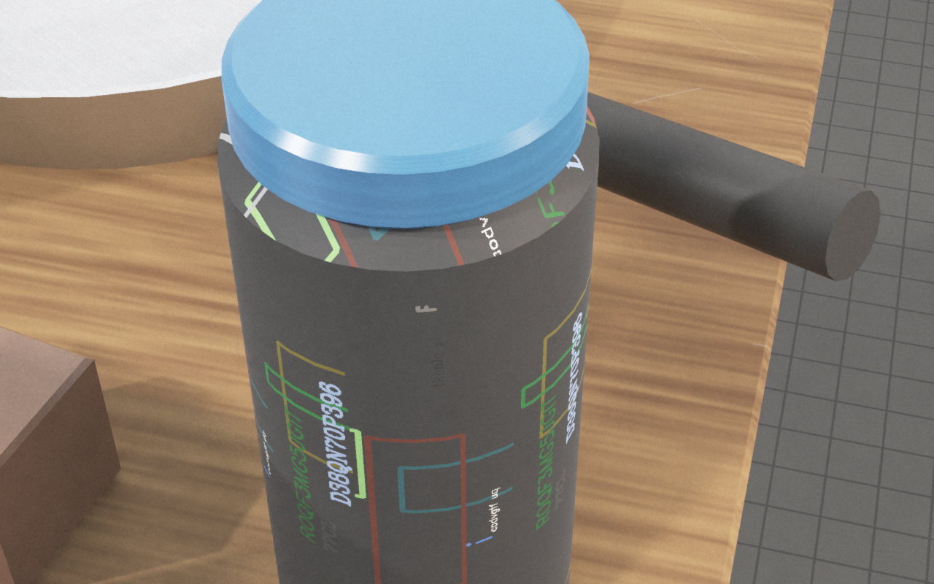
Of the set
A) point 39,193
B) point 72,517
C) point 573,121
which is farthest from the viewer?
point 39,193

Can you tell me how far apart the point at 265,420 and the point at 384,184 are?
7.6 cm

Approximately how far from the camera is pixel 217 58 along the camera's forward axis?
510 millimetres

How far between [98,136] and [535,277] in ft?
0.74

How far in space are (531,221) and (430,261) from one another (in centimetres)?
1.9

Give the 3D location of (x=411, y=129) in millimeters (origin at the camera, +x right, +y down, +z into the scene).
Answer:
(-9, -26, 245)

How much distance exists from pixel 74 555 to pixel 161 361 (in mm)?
64

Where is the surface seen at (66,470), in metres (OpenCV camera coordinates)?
(-0.094, 0.042, 0.364)

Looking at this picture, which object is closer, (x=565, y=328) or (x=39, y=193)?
(x=565, y=328)

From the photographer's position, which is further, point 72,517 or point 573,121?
point 72,517

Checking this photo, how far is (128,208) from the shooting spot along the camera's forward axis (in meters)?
0.46

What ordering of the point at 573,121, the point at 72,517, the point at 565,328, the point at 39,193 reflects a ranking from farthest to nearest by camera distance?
the point at 39,193 → the point at 72,517 → the point at 565,328 → the point at 573,121

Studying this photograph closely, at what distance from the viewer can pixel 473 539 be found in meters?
0.30

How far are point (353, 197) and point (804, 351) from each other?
1.20 metres

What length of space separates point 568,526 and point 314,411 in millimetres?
77

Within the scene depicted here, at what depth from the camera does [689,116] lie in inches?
19.41

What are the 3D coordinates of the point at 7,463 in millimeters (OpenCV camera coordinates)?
(-100, 37, 340)

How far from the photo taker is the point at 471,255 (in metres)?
0.25

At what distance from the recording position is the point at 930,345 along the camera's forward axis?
1402 millimetres

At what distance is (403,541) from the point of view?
301 millimetres

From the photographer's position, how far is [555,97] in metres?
0.25

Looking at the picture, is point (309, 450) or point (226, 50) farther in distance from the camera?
point (309, 450)

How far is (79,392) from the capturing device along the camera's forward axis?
1.180 ft
